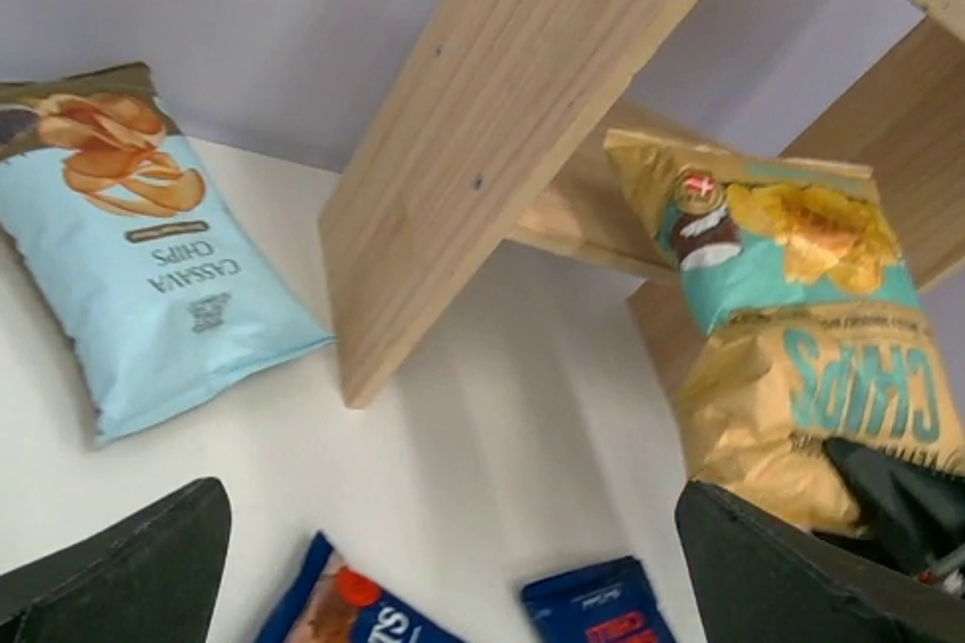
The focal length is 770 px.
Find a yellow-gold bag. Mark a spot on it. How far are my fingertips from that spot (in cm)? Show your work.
Where the fingertips would meet: pixel (459, 505), depth ~ 14.9 cm
Yellow-gold bag: pixel (786, 250), depth ~ 42.9 cm
Forward = object depth - fingertip depth = 42.9 - 14.9 = 28.0 cm
Right of the fingertips ~ 17.9 cm
Down from the fingertips ~ -10.6 cm
Straight-line distance = sqrt(forward**2 + right**2 + down**2) = sqrt(28.0**2 + 17.9**2 + (-10.6)**2) = 34.9 cm
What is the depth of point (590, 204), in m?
0.512
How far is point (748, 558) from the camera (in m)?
0.117
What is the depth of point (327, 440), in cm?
56.4
